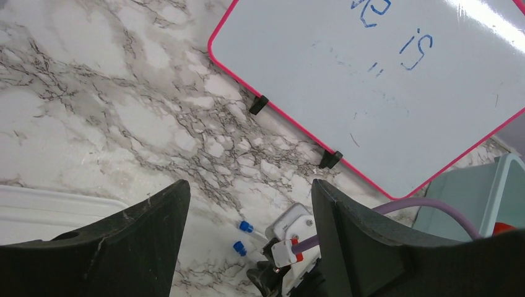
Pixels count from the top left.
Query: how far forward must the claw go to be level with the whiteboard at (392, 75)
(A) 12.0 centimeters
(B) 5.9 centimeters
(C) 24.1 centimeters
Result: C
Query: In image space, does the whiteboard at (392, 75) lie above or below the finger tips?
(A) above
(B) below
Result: A
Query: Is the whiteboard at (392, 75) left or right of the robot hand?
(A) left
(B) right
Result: B
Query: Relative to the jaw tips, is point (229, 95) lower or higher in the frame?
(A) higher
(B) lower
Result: A
